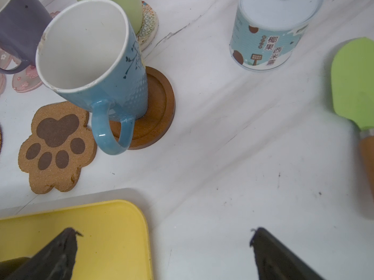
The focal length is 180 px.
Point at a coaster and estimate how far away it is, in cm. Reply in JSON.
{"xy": [160, 109], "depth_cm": 22.6}
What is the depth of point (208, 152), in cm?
20.9
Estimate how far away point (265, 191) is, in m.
0.187
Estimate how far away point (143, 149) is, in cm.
22.7
